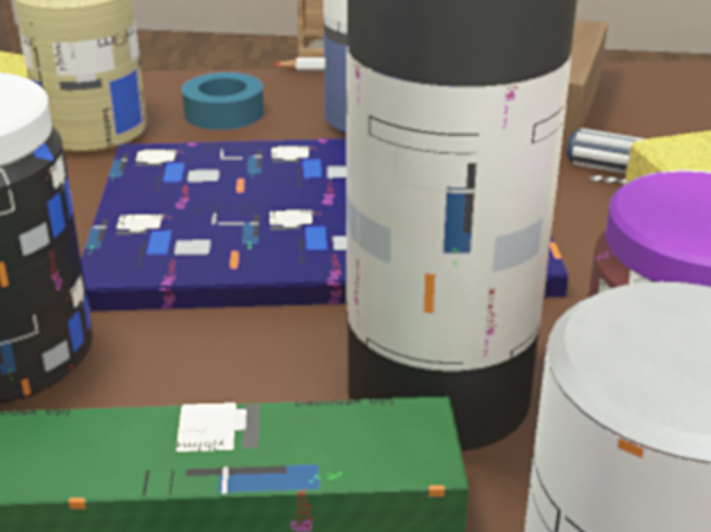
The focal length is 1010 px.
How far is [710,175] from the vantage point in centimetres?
37.3

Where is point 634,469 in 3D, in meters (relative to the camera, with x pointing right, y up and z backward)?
(0.067, -0.049, -0.246)

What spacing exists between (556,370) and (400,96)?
106 mm

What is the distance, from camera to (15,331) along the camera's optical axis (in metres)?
0.395

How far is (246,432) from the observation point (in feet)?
1.145

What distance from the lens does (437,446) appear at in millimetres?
344

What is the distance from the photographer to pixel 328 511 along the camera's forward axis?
330 millimetres

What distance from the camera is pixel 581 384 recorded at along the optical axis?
0.837 ft

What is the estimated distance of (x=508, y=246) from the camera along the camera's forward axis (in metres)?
0.349

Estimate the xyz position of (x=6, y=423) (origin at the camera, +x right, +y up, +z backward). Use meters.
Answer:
(-0.122, -0.055, -0.352)

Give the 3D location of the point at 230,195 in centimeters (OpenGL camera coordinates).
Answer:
(-6.8, 3.8, -54.5)

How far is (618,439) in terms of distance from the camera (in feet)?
0.805

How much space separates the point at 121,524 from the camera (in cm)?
32.8
